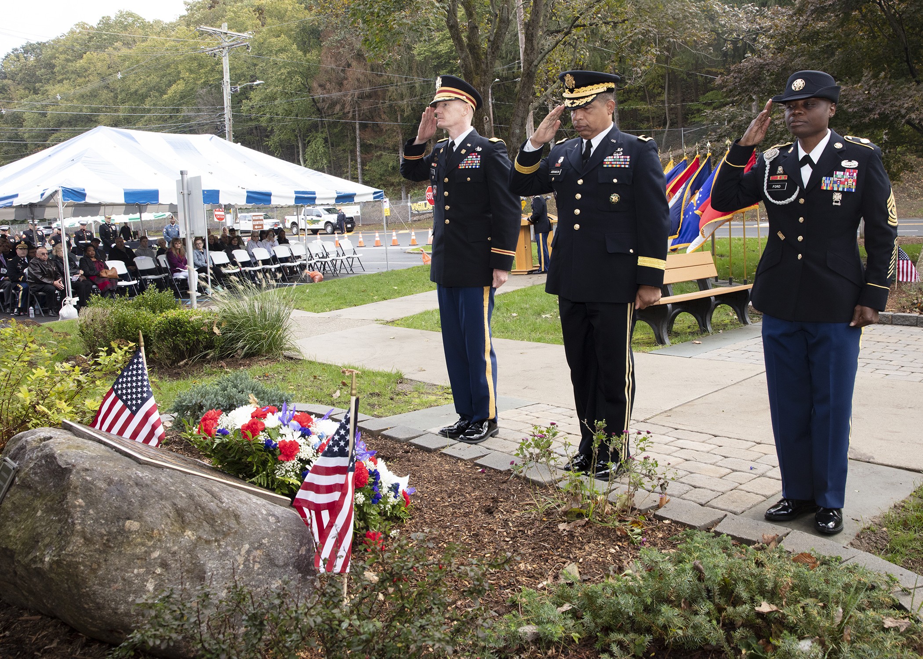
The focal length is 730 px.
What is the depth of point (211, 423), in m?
3.773
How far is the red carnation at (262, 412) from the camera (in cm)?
387.3
